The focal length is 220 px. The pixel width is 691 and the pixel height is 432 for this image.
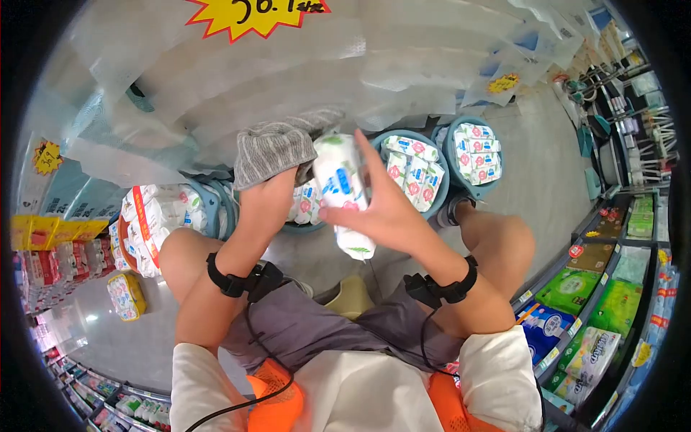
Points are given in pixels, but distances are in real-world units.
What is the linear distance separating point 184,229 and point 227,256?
184mm

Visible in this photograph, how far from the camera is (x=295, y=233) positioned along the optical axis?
0.71m

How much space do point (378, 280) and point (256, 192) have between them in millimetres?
666

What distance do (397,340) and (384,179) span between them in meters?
0.34

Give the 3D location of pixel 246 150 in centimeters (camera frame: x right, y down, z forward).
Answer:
(-9.3, -5.9, 18.0)

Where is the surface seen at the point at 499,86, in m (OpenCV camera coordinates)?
(0.434, -0.371, 0.446)

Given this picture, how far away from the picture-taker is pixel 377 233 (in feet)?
0.84

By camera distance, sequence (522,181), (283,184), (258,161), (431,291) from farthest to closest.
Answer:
1. (522,181)
2. (431,291)
3. (283,184)
4. (258,161)

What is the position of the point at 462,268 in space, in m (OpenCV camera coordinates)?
(0.153, 0.071, 0.264)

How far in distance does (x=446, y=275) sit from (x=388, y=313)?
0.801 ft

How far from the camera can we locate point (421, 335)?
38.4 cm

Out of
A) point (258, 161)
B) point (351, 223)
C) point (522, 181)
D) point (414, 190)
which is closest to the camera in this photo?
point (258, 161)

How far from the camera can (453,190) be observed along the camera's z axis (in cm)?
74.9

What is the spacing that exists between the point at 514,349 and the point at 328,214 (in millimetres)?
337

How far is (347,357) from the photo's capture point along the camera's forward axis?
300mm

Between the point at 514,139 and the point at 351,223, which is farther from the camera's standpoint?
the point at 514,139

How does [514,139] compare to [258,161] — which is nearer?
[258,161]

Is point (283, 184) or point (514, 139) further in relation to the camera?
point (514, 139)

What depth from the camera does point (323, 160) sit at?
244mm

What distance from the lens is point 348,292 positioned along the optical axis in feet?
2.16

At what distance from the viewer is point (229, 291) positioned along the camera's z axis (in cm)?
24.2

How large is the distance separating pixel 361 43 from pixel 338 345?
498mm

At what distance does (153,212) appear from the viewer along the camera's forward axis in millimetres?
340
